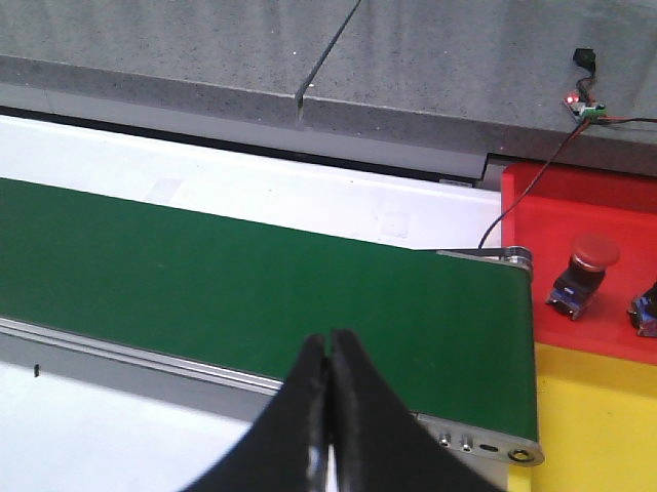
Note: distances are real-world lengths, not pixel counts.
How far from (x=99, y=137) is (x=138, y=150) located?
64 millimetres

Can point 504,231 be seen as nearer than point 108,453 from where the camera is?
No

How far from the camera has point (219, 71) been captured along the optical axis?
2.035 feet

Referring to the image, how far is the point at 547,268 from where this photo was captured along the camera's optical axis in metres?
0.516

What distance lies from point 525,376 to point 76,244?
0.373 meters

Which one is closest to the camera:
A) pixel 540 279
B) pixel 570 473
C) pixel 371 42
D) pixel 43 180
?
pixel 570 473

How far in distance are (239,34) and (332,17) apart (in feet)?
0.471

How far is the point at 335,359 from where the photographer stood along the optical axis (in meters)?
0.098

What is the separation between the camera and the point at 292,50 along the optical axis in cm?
66.5

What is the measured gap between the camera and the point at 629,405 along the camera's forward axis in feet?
1.328

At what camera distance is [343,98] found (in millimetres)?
575

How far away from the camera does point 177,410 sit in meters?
0.403

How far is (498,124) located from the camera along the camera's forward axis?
0.540 meters

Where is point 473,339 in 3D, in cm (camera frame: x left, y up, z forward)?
(-10.8, -7.7, 36.9)

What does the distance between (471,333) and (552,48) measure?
481 millimetres

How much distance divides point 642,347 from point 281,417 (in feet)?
1.541

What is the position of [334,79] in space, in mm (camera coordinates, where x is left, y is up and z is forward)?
(-11, 186, 608)

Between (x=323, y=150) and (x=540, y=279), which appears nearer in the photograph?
(x=540, y=279)

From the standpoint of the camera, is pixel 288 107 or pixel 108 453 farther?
pixel 288 107

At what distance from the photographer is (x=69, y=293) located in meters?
0.399

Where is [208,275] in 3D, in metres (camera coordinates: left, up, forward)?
(0.095, -0.034, 0.412)

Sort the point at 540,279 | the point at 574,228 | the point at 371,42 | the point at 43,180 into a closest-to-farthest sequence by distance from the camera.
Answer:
the point at 540,279 → the point at 574,228 → the point at 43,180 → the point at 371,42

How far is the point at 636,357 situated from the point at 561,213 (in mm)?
211
